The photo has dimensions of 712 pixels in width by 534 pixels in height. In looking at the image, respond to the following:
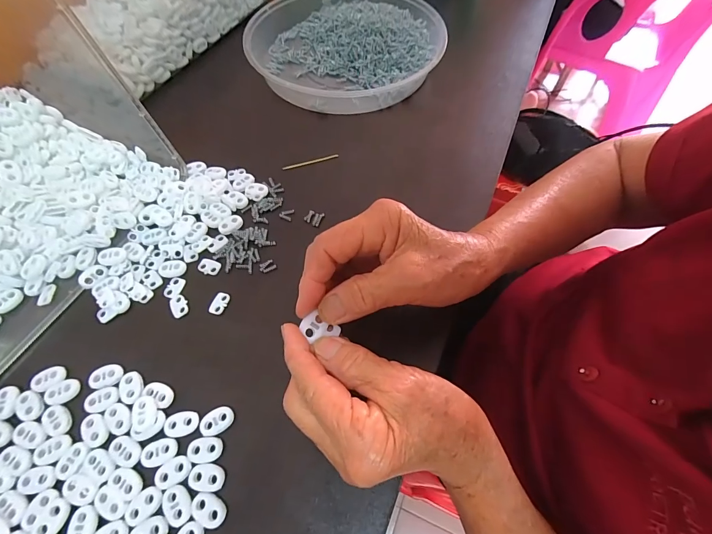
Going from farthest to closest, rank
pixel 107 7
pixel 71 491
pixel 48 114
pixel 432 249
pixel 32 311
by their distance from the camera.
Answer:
pixel 107 7
pixel 48 114
pixel 32 311
pixel 71 491
pixel 432 249

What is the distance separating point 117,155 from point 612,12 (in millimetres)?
1212

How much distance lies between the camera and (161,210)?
0.315 meters

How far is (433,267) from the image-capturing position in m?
0.194

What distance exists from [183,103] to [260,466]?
415 millimetres

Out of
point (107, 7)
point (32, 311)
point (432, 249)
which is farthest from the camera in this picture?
point (107, 7)

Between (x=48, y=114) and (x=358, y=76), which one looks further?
(x=358, y=76)

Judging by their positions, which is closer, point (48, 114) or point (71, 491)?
point (71, 491)

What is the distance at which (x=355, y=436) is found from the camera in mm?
161

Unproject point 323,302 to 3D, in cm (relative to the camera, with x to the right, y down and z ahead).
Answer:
(-2.0, 2.2, 20.8)

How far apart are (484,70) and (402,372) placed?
0.415m

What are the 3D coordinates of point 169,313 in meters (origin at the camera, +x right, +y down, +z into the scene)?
(-0.151, 0.038, 0.279)

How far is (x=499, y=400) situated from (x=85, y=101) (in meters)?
0.504

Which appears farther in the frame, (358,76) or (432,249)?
(358,76)

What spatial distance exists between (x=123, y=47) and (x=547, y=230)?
1.606 feet

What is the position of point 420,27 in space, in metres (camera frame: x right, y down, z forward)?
(0.082, -0.304, 0.437)

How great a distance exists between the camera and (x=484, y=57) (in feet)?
1.487

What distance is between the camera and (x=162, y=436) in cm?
23.3

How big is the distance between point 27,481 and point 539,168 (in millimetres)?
794

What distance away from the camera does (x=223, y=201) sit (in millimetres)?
328

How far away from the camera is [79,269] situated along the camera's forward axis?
0.960 ft

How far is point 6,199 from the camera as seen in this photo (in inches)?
11.78

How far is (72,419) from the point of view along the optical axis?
9.48 inches
